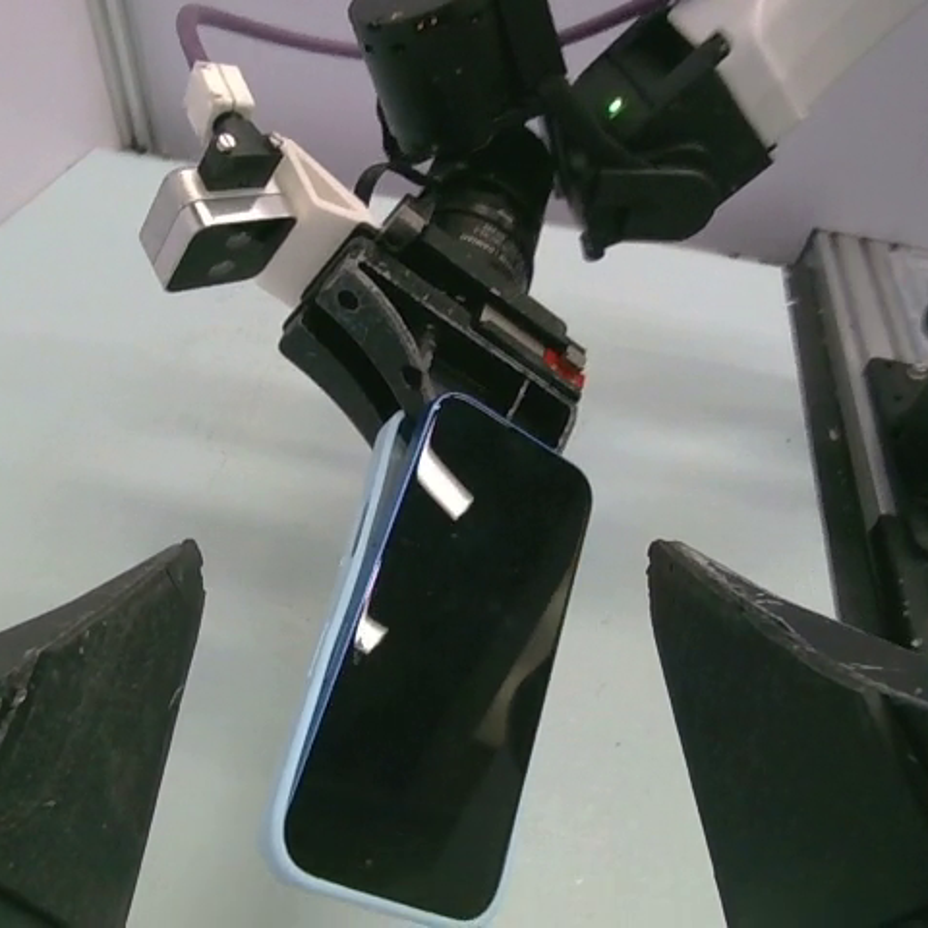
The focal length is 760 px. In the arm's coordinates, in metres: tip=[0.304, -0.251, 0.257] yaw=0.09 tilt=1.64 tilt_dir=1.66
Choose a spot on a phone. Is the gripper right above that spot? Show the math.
Phone: pixel (408, 758)
Going straight down, the gripper lands at: (421, 731)
Error right in the image ≈ -0.004 m
Error up in the image ≈ -0.007 m
Image right, in the arm's axes = (cos(yaw), sin(yaw)) = (cos(0.09), sin(0.09)) = (0.996, 0.090)
Image up, in the arm's axes = (-sin(yaw), cos(yaw)) = (-0.090, 0.996)
Move = error right × image right + error up × image up = -0.004 × (0.996, 0.090) + (-0.007) × (-0.090, 0.996) = (-0.003, -0.007) m
New position = tip + move = (0.304, -0.251) + (-0.003, -0.007) = (0.301, -0.258) m
Length of the move = √((-0.003)² + (-0.007)²) = 0.008 m
Lined up (within 0.02 m)? 0.008 < 0.02, so yes
